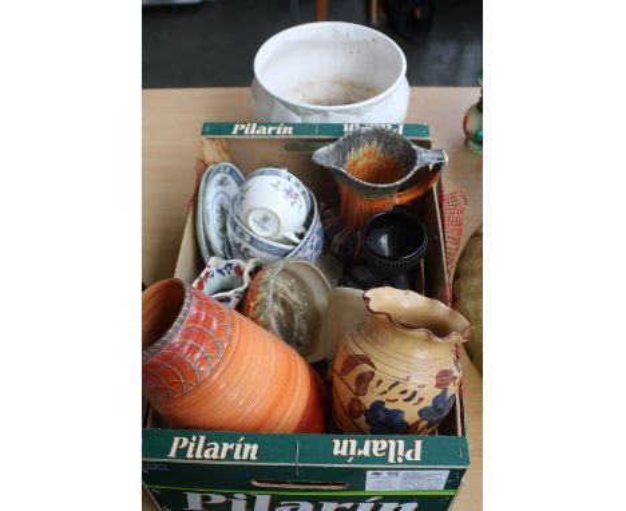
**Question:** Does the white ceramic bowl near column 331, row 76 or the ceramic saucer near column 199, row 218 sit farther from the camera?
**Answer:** Probably the white ceramic bowl.

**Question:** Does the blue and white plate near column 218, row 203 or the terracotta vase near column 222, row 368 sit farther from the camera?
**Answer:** Probably the blue and white plate.

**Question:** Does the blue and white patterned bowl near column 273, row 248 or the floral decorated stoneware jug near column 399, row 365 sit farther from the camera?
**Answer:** Probably the blue and white patterned bowl.

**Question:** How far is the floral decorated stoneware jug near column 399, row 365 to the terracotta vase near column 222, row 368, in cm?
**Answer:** Just about 19.7 centimeters.

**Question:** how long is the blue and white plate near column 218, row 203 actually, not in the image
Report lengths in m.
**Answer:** My estimate is 0.147 meters.

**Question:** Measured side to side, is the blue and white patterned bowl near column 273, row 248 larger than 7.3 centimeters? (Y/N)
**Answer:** Y

